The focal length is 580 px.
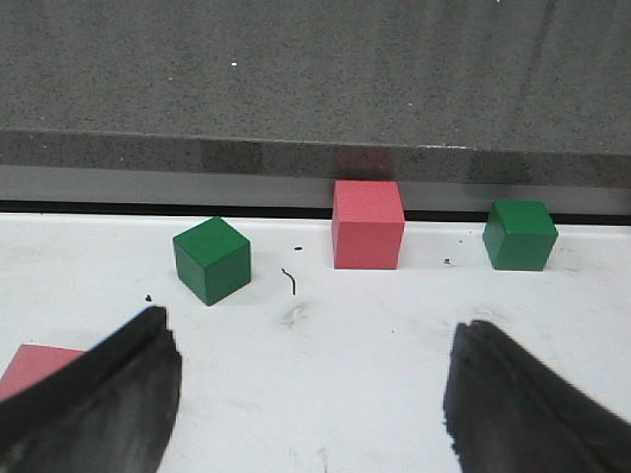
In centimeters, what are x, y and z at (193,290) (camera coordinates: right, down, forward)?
(-10.7, 4.7, 51.2)

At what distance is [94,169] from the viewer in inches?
22.10

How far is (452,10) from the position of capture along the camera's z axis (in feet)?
2.62

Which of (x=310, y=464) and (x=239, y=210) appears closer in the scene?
(x=310, y=464)

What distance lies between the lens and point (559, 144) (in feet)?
1.82

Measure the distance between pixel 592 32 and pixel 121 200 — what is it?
24.93 inches

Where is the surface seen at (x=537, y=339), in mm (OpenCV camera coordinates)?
(189, 87, 497)

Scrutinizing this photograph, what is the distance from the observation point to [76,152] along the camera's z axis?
542mm

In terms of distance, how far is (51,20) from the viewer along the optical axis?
0.70m

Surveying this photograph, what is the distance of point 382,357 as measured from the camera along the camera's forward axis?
0.47 meters

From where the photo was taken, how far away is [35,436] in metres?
0.07

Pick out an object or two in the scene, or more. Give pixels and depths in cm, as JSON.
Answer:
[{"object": "pink cube", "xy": [33, 370], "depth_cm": 38.4}]

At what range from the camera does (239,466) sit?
0.40 m

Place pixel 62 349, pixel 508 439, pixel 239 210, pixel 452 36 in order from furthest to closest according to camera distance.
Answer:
pixel 452 36 → pixel 239 210 → pixel 62 349 → pixel 508 439

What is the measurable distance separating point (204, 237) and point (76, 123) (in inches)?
6.56

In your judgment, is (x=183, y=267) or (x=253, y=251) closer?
(x=183, y=267)

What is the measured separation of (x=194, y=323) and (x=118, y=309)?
0.07 meters

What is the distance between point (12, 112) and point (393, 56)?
408mm
